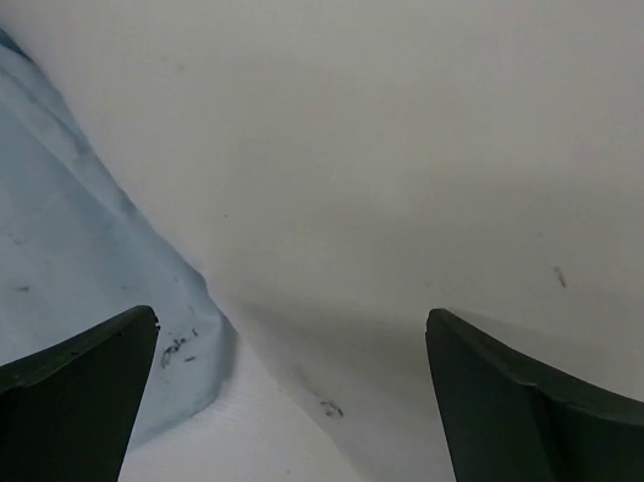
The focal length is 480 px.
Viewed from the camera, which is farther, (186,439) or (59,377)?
(186,439)

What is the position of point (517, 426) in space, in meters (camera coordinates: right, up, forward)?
(0.036, -0.034, 0.087)

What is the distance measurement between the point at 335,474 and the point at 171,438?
12.3 cm

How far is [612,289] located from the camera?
0.30 meters

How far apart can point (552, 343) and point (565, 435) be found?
0.27 metres

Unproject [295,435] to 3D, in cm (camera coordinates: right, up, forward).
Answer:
(-2.0, -14.1, 34.1)

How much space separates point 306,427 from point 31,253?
23.9 cm

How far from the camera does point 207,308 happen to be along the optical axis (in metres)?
0.34

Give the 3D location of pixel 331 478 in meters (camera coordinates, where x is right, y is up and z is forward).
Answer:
(0.007, -0.173, 0.341)

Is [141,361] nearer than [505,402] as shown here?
No

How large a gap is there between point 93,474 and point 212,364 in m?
0.24

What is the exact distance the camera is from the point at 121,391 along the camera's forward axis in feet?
0.40

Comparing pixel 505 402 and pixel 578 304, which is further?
pixel 578 304

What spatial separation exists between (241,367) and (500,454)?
0.874ft

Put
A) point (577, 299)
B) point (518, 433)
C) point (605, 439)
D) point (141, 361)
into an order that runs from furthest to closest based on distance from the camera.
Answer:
point (577, 299) → point (141, 361) → point (518, 433) → point (605, 439)

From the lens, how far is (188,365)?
0.34m

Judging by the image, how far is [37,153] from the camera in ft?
1.12

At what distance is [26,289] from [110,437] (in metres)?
0.29

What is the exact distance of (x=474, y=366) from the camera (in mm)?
107

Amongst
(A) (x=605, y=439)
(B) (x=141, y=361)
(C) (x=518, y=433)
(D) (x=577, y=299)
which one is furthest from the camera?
(D) (x=577, y=299)

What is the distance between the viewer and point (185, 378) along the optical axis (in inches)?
13.52

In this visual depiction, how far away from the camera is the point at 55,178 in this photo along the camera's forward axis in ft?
1.12

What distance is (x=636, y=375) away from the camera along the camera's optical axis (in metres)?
0.32
